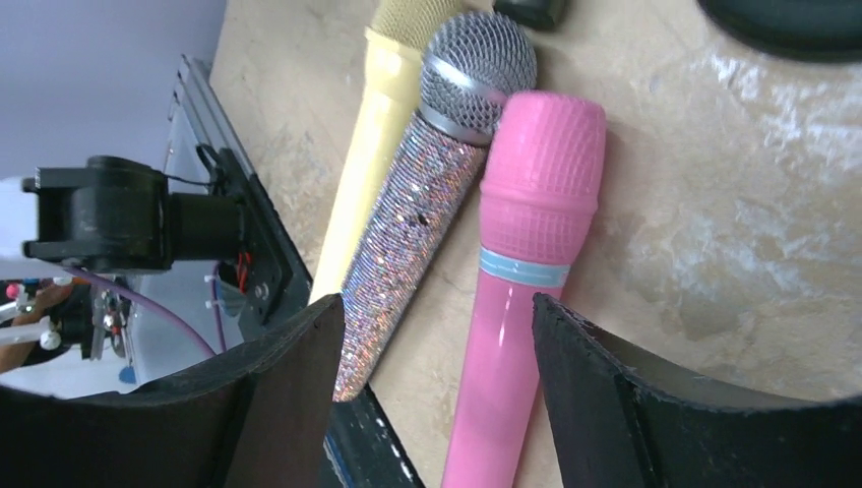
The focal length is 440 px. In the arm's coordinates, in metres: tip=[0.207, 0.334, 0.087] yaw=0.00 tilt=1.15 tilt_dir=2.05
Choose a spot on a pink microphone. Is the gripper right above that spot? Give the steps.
Pink microphone: pixel (543, 173)
Where the gripper would land: (498, 325)
Gap right in the picture ≈ 0.029 m
Gap up in the picture ≈ 0.052 m
Picture right, in the arm's axes = (cos(yaw), sin(yaw)) = (cos(0.00), sin(0.00)) = (1.000, 0.000)
Picture up, in the arm's axes = (-sin(yaw), cos(yaw)) = (0.000, 1.000)
Move = gap right * picture right + gap up * picture up = 0.029 * (1.000, 0.000) + 0.052 * (0.000, 1.000) = (0.029, 0.052) m
Goal = tip + move = (0.207, 0.334) + (0.029, 0.052) = (0.236, 0.386) m
Distance to move = sqrt(0.029^2 + 0.052^2) = 0.060 m
Lined up (within 0.02 m)? 0.060 >= 0.02, so no
